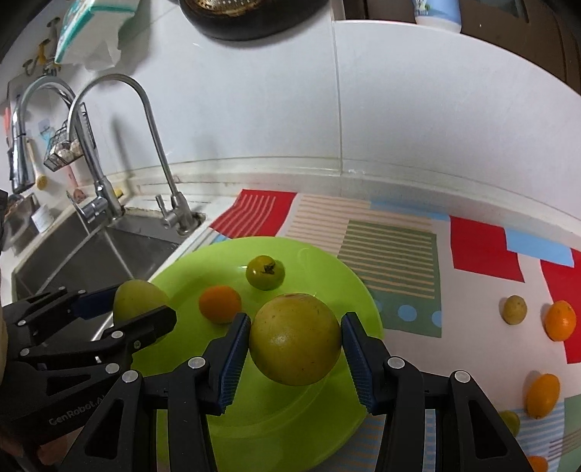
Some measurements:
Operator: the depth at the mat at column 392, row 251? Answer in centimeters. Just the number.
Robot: 23.2
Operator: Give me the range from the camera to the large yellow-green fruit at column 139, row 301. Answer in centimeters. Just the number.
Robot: 13.4
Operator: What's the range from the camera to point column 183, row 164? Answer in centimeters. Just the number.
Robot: 40.2
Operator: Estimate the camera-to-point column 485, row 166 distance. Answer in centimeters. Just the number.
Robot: 21.2
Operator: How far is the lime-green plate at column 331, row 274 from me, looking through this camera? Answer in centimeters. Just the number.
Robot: 19.7
